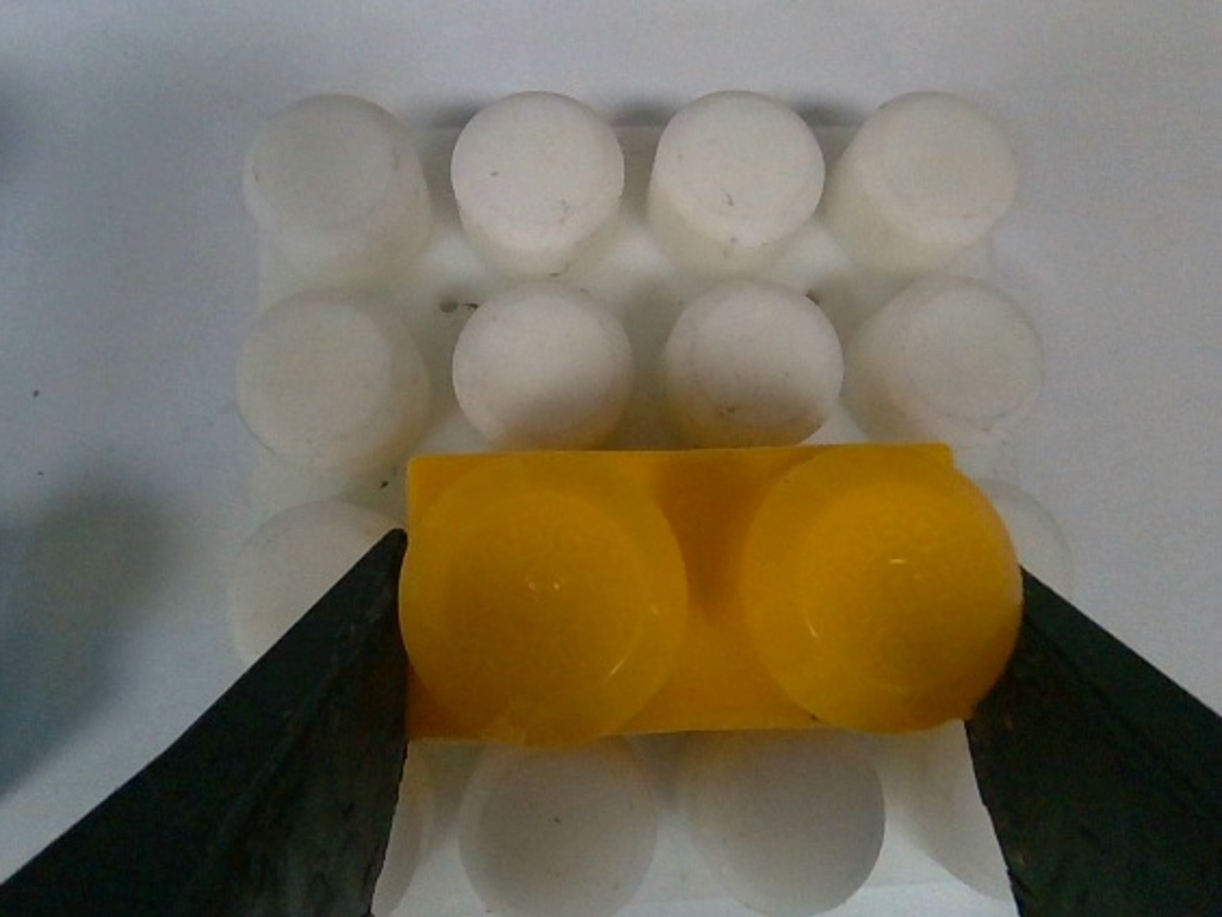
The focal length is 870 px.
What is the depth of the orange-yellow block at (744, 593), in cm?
7.8
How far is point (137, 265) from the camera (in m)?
0.148
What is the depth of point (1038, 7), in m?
0.176
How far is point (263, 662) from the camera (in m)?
0.077
